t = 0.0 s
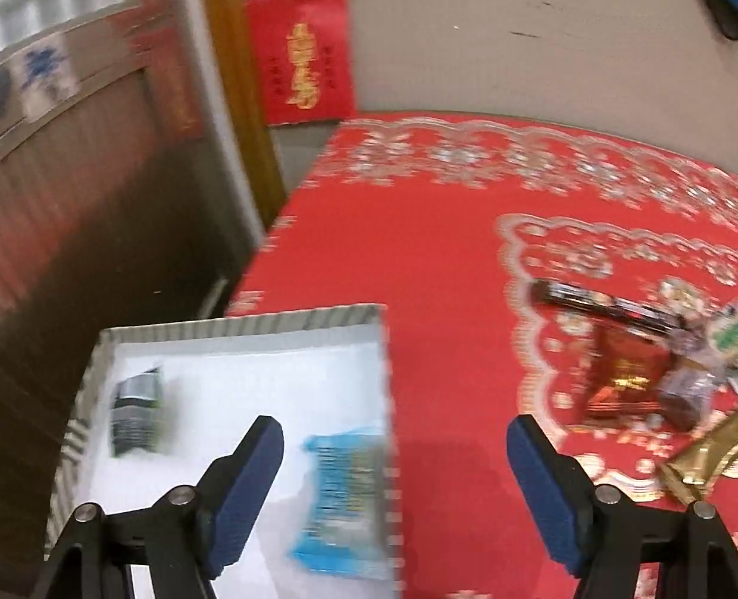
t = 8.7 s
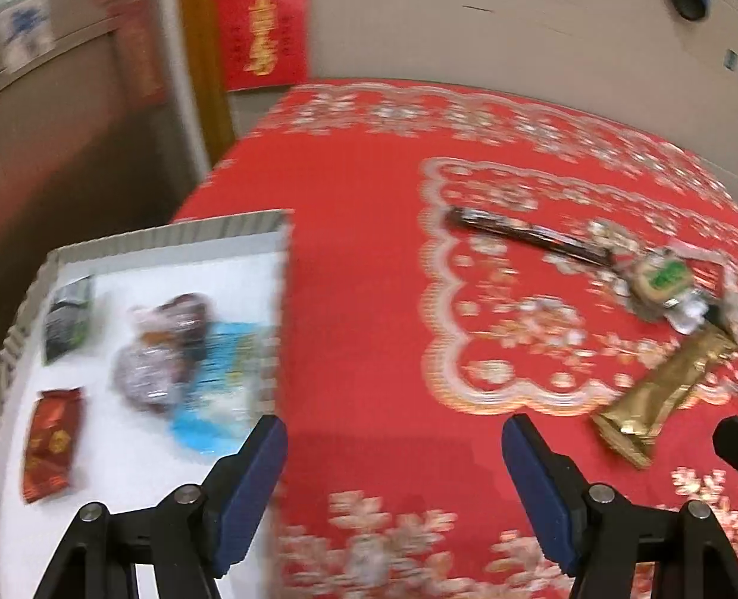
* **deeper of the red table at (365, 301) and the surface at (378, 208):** the surface at (378, 208)
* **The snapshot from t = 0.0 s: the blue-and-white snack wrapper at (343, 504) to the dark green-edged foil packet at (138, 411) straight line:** 14.7 centimeters
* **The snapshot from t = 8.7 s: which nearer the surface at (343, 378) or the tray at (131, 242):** the surface at (343, 378)
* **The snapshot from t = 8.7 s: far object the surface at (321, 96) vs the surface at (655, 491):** the surface at (321, 96)
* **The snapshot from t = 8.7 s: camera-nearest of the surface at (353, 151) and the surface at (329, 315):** the surface at (329, 315)
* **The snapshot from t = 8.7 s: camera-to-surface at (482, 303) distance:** 23.8 centimeters
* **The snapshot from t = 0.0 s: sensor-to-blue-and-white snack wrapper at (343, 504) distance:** 16.0 centimeters
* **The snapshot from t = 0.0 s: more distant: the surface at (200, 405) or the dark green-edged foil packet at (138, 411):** the surface at (200, 405)
